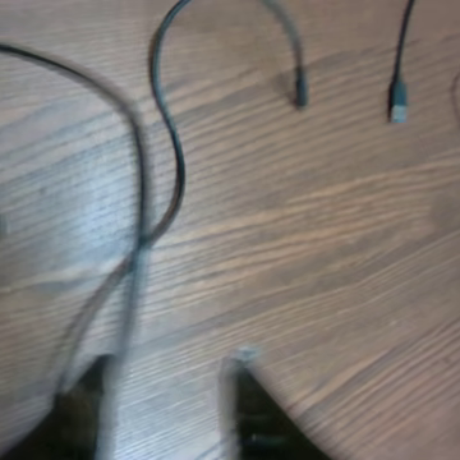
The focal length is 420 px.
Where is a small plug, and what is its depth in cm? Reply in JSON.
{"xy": [396, 88], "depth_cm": 40.4}
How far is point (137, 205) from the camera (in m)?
0.323
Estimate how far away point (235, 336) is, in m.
0.343
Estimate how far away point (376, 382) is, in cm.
38.5
